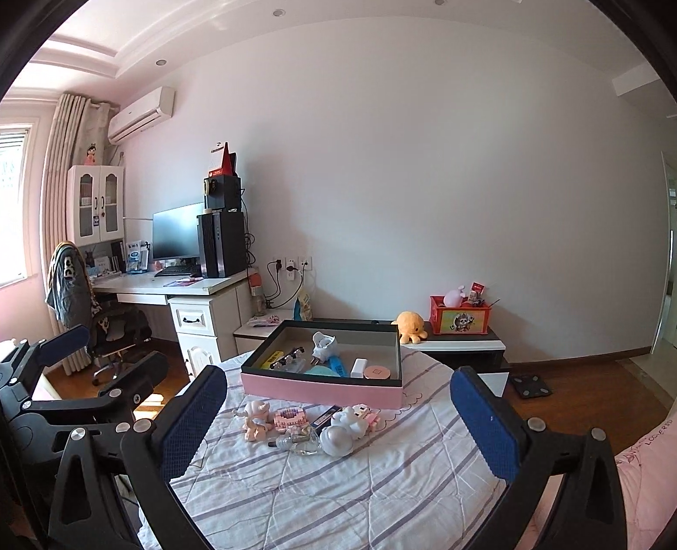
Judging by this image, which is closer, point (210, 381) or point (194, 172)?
point (210, 381)

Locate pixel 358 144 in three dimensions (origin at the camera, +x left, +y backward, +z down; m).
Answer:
(-0.117, -1.455, -0.777)

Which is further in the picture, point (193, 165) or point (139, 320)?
point (193, 165)

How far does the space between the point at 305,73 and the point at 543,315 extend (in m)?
2.28

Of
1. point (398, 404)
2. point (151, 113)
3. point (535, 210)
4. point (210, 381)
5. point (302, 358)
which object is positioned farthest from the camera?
point (151, 113)

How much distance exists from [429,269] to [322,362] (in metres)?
1.16

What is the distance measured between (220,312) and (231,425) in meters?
1.03

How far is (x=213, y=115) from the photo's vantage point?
1.55 m

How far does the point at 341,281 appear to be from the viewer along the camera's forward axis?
1.61 metres

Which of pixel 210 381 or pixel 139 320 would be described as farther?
pixel 139 320

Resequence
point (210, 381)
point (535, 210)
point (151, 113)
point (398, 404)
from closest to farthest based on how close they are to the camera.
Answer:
point (210, 381) → point (398, 404) → point (535, 210) → point (151, 113)

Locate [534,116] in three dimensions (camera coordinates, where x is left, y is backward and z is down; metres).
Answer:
(-1.314, -1.204, -1.101)

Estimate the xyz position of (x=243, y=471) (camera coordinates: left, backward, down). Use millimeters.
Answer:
(120, -256, 246)

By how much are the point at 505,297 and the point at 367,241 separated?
37.39 inches

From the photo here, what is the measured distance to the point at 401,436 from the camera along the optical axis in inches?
12.68

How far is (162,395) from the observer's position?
133.4cm

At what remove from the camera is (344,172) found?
58.94 inches

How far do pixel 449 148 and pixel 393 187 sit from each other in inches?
17.36

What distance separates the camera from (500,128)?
1.28m

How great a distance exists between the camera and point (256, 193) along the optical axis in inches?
63.03

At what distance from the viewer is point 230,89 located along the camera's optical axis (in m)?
1.50

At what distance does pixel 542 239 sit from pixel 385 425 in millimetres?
1664

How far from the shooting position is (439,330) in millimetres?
1355
